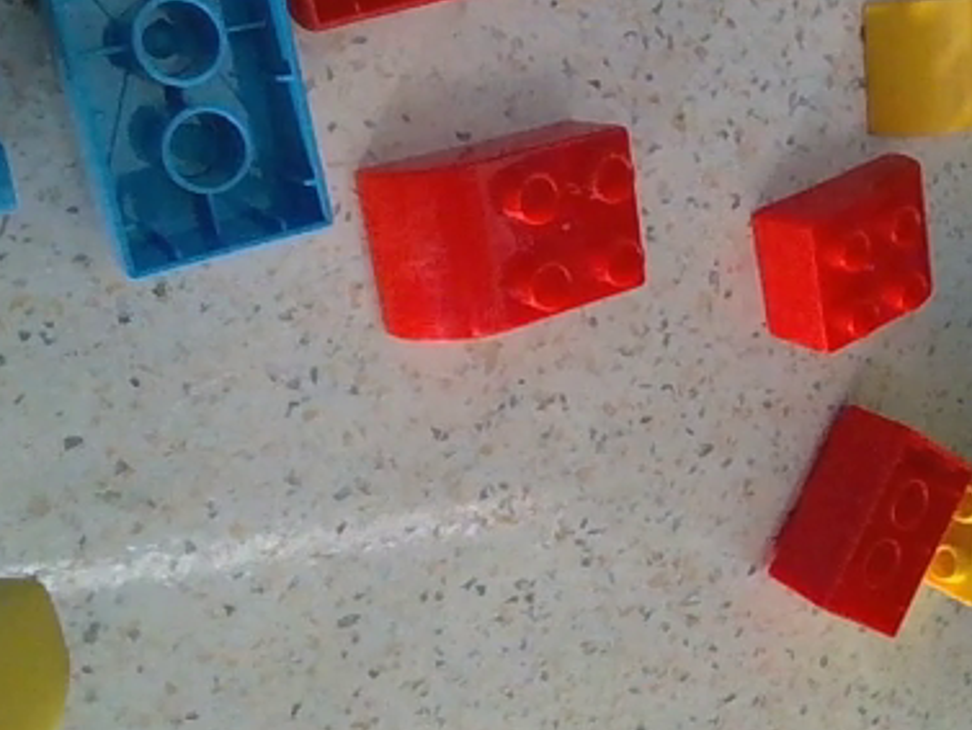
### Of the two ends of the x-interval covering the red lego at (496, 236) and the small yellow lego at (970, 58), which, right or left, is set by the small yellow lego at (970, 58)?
right

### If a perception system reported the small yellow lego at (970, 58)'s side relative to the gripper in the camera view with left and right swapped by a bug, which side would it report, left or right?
left

